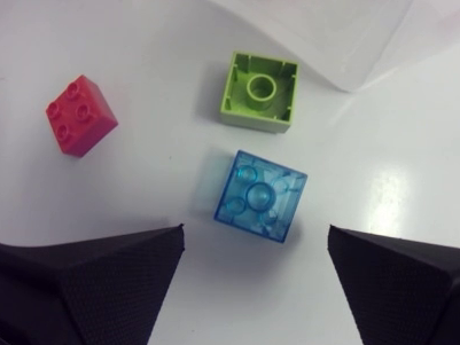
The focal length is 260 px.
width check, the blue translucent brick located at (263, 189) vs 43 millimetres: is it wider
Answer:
no
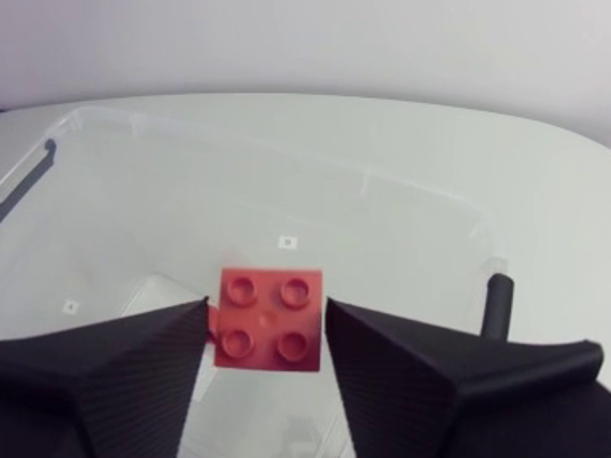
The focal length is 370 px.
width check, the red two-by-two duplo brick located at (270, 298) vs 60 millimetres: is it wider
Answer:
no
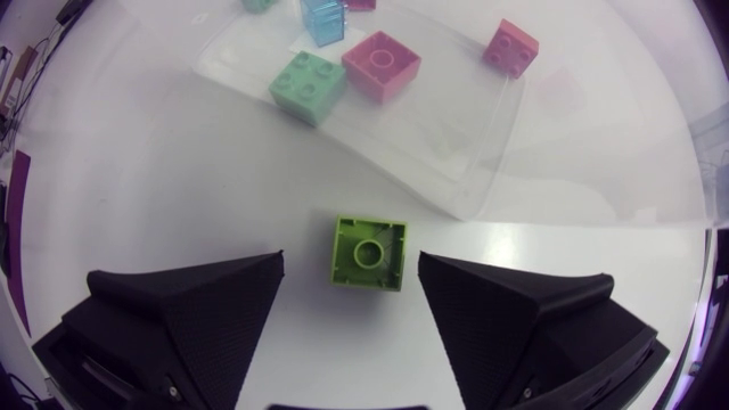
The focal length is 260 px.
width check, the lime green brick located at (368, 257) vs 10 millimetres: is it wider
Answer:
yes
